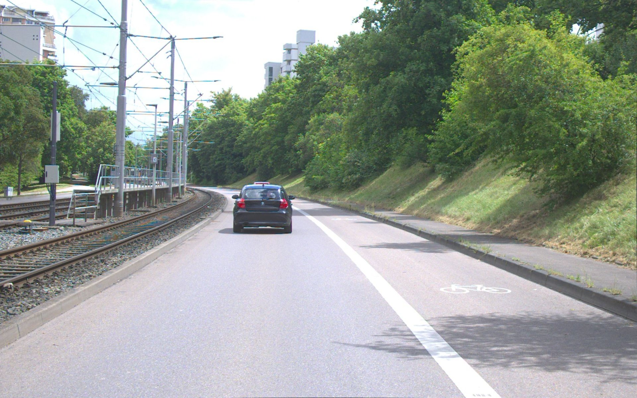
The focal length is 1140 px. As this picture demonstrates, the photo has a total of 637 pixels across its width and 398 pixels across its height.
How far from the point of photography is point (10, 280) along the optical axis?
56.0 ft

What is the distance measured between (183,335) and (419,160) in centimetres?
5882

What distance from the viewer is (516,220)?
30489 millimetres

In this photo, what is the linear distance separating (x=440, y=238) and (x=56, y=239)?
31.9 ft

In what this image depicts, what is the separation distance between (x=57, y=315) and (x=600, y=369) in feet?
18.8

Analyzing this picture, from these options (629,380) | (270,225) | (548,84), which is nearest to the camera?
(629,380)

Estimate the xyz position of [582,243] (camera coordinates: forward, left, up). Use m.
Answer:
(22.87, -5.36, -0.96)

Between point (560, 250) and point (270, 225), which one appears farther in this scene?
point (270, 225)

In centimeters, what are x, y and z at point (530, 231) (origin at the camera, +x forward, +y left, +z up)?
(2780, -524, -89)

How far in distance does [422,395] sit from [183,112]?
67739 mm

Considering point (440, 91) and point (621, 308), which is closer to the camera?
point (621, 308)

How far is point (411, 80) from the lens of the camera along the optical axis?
54.1 metres

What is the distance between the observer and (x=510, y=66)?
27.4 m

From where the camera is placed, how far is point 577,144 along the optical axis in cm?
2655

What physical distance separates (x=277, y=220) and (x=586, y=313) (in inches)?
738

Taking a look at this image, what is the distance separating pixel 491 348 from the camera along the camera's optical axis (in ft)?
35.0

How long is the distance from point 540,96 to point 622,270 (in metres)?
10.1

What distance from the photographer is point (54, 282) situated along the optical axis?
1661cm

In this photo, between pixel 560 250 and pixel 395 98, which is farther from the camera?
pixel 395 98

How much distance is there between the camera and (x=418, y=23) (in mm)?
57914

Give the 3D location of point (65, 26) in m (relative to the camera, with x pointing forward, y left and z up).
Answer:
(44.89, 9.89, 6.62)

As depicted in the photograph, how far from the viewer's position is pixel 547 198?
28024 millimetres

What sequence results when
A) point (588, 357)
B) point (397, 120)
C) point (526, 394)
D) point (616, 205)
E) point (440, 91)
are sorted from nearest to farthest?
point (526, 394), point (588, 357), point (616, 205), point (440, 91), point (397, 120)
